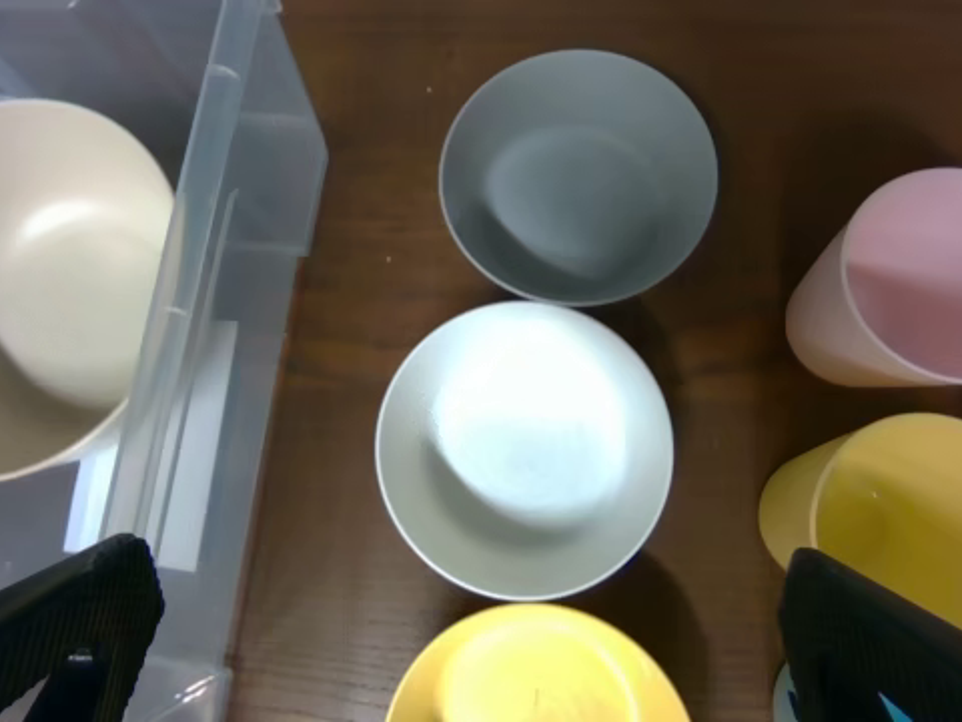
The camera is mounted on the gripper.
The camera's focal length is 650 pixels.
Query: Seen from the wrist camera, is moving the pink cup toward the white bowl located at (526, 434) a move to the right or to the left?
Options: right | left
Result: left
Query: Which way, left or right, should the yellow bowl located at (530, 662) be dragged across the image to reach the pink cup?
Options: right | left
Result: right
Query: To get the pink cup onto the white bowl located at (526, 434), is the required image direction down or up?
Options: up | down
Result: down
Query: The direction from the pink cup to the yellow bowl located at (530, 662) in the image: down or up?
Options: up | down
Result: down
